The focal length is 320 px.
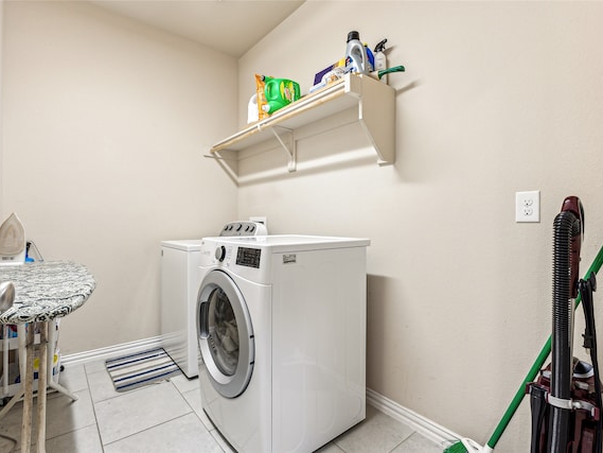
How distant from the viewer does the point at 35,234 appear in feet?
6.87

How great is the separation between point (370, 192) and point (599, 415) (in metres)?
1.24

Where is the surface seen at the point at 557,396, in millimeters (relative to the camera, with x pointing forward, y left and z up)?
(902, -716, -474)

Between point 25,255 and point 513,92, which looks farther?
point 25,255

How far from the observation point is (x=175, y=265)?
2227mm

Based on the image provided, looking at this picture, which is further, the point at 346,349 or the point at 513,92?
the point at 346,349

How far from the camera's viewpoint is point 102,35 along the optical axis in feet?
7.70

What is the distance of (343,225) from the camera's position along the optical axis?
197 centimetres

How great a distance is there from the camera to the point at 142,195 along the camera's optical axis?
8.21 ft

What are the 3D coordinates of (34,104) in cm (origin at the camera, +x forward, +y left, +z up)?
(209, 175, 80)

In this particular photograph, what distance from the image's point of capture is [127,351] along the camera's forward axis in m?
2.42

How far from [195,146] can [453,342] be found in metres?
2.41

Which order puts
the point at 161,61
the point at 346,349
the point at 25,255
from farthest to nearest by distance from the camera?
the point at 161,61, the point at 25,255, the point at 346,349

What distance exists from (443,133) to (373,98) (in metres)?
0.38

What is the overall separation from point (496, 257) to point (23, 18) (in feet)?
10.1

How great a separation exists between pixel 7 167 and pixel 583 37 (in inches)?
117

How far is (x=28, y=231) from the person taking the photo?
207 cm

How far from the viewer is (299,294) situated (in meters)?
1.34

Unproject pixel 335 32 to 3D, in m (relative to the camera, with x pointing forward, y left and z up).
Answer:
(2.03, -0.21, 1.23)

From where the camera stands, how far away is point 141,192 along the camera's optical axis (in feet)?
8.20

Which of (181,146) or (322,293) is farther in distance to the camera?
(181,146)

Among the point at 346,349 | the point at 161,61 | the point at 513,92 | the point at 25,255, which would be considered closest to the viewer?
the point at 513,92

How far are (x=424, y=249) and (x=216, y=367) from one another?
3.79 ft
